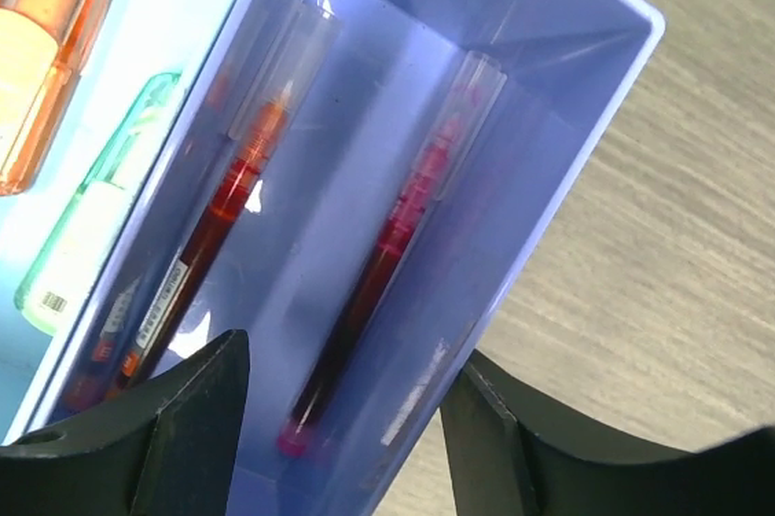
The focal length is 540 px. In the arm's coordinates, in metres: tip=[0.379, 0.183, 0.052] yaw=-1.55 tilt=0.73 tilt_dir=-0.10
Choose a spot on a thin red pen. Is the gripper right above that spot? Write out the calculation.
Thin red pen: at (477, 84)
Where the gripper would land: (331, 321)
Error right in the picture ~ 0.046 m
Error up in the picture ~ 0.077 m
Picture right, in the arm's axes = (cos(yaw), sin(yaw)) = (cos(-1.55), sin(-1.55)) = (0.021, -1.000)
Picture up, in the arm's axes = (-sin(yaw), cos(yaw)) = (1.000, 0.021)
Move = error right * picture right + error up * picture up = 0.046 * (0.021, -1.000) + 0.077 * (1.000, 0.021) = (0.078, -0.044) m
Goal = tip + move = (0.379, 0.183) + (0.078, -0.044) = (0.457, 0.139) m
Length of the move = sqrt(0.078**2 + (-0.044)**2) = 0.090 m
Lined up (within 0.02 m)? 0.090 >= 0.02, so no
